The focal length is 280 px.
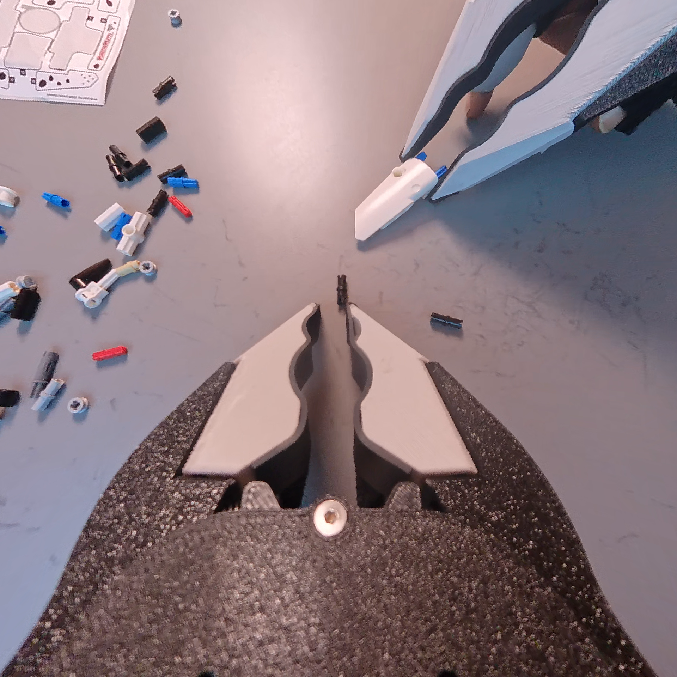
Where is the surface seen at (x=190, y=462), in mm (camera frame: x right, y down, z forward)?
(-34, 29, 65)

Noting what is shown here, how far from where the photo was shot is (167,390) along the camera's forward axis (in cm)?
14.6

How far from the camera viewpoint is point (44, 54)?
0.605 ft

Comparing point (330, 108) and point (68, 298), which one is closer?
point (68, 298)

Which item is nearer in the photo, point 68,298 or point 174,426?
point 174,426

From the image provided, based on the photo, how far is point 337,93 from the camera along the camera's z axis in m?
0.18

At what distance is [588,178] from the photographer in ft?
0.56

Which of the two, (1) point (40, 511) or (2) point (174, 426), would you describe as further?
(1) point (40, 511)

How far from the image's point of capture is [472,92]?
0.18 metres

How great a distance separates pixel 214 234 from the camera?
164 mm

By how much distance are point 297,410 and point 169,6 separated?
30.0 cm

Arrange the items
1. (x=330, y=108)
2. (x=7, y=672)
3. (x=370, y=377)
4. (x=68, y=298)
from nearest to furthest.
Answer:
(x=7, y=672) < (x=370, y=377) < (x=68, y=298) < (x=330, y=108)

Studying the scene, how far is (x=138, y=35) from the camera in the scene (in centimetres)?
19.4

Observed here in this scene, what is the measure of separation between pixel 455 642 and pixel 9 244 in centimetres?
25.6

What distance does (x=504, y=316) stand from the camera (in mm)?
155

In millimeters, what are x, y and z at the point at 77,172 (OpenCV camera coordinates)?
(-158, -100, 172)

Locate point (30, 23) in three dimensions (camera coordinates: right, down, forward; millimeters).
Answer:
(-205, -210, 189)

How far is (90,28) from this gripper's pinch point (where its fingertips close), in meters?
0.26

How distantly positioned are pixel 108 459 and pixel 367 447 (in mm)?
141

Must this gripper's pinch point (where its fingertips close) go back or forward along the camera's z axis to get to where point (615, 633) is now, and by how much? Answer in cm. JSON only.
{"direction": "back", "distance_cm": 11.0}

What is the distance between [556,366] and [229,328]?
0.574 ft

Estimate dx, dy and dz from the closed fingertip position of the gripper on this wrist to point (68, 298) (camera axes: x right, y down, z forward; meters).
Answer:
(-0.148, -0.007, 0.003)

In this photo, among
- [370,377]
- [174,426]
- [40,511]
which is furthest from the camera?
[40,511]

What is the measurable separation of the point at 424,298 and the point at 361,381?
0.230ft

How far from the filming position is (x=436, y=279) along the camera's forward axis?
0.16 metres

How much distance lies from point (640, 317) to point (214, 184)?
25.3 cm

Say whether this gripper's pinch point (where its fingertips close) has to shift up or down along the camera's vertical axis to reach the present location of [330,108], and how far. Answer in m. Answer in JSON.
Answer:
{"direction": "up", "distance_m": 0.134}
